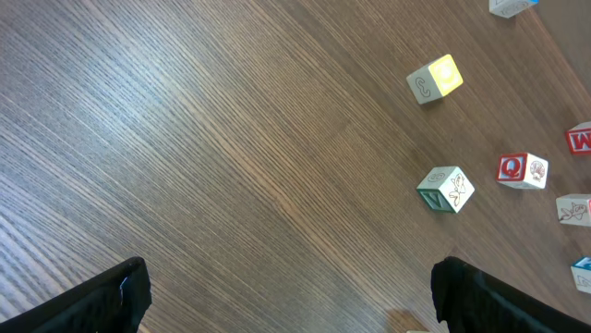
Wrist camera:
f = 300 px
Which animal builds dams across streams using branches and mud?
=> Beavers build dams across streams using branches and mud.
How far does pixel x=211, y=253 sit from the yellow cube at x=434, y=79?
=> Around 23.6 centimeters, point to point.
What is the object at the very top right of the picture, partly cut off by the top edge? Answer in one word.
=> Block
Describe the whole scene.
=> Several small cubes with coloured letters and pictures on their faces are scattered over a brown, wood-grained surface, mostly toward the right side. Two black gripper fingers reach in from the bottom corners. The left part of the surface is bare and has a bluish sheen of reflected light.
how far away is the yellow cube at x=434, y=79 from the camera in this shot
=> The yellow cube at x=434, y=79 sits about 26.1 centimeters away.
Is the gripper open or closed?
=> The gripper is open, with its two fingers well apart.
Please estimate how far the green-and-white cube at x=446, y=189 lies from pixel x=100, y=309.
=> About 25.8 centimeters, straight-line.
